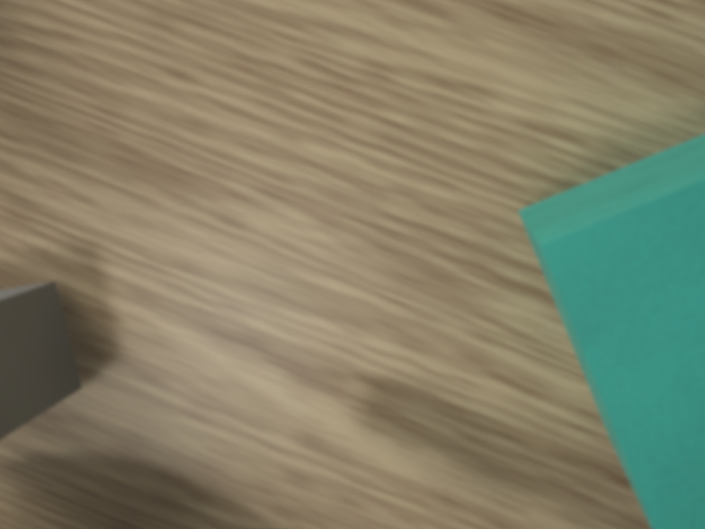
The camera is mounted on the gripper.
Tell me the distance from the camera to pixel (354, 422).
a: 32.4 centimeters b: 18.6 centimeters
-> b
Tell me the distance from the camera to pixel (604, 48).
a: 63.4 centimeters b: 16.3 centimeters c: 32.2 centimeters
-> b
Tell me the distance from the camera to pixel (598, 467).
a: 17.8 centimeters b: 8.2 centimeters
-> a
Tell me the distance from the camera to pixel (318, 451).
a: 31.0 centimeters b: 11.4 centimeters c: 50.9 centimeters d: 18.8 centimeters
-> d
Tell me the distance from the camera to pixel (604, 142).
a: 155.6 centimeters b: 35.0 centimeters c: 73.8 centimeters d: 16.6 centimeters
-> d
Tell me the distance from the camera to pixel (415, 190).
a: 17.4 centimeters b: 11.9 centimeters c: 25.4 centimeters
-> a
In three-dimensional space, how far apart are pixel (604, 48) and pixel (604, 142)?
a: 2.0 centimeters b: 3.0 centimeters
-> a
Quick sanity check: pixel (111, 28) more than 8 centimeters out from the camera?
a: No b: Yes
-> b
